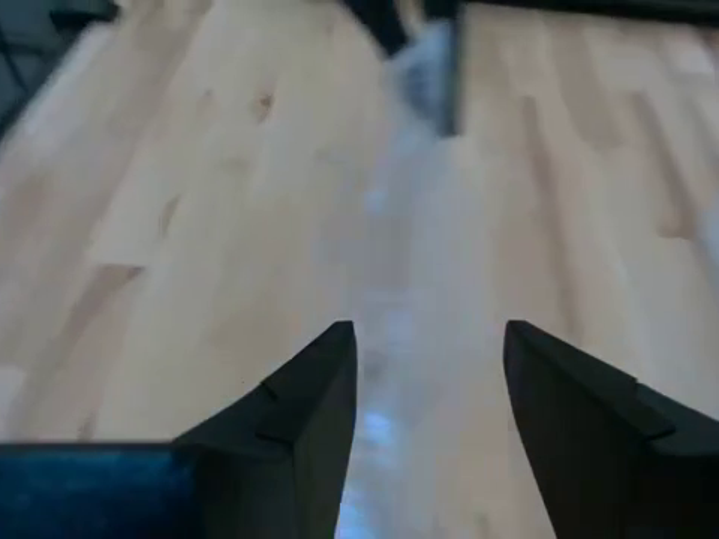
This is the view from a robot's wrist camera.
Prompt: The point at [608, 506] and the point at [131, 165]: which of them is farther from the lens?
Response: The point at [131, 165]

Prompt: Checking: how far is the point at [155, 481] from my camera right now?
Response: Approx. 35mm

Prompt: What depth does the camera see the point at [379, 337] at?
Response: Approx. 293mm

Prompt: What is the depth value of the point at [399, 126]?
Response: Approx. 404mm

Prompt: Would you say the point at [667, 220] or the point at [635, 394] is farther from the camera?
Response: The point at [667, 220]

